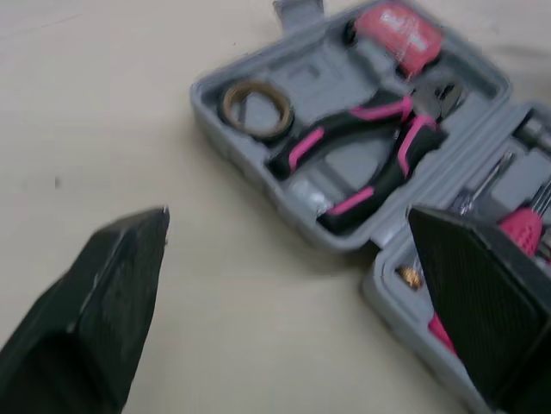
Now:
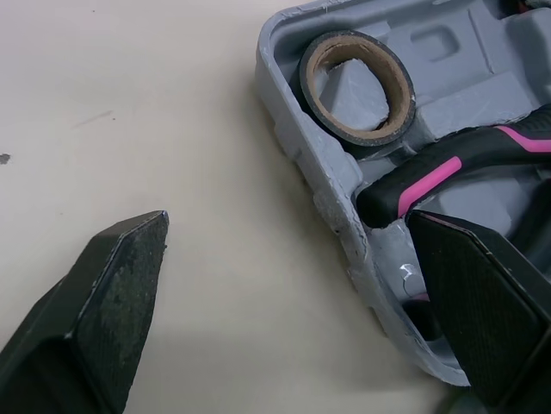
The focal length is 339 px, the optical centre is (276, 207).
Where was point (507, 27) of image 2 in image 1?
[348, 54]
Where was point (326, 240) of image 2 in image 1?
[260, 200]
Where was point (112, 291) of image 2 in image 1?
on the gripper
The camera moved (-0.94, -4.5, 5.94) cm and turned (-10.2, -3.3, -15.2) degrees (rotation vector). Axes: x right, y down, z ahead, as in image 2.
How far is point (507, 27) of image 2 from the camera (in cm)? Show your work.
Match in image 1: (348, 54)
Lens distortion: too large to triangulate
Depth ~ 14.2 cm
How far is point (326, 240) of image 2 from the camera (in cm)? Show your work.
Match in image 1: (260, 200)
Lens distortion: small
Corrected for the turn = (260, 200) rotated by (10.2, 3.3, 15.2) degrees = (290, 138)
Parallax in y = 138 - 240 = -102 px
Pixels from centre = 138 - 207 = -69 px
Depth = (focal length * move down - pixels from centre * move ahead) / parallax = (339 * (-4.5) - (-69) * 5.94) / (-102) = (-1525.5 - (-409.86)) / (-102) = -1115.64 / (-102) = 10.9 cm
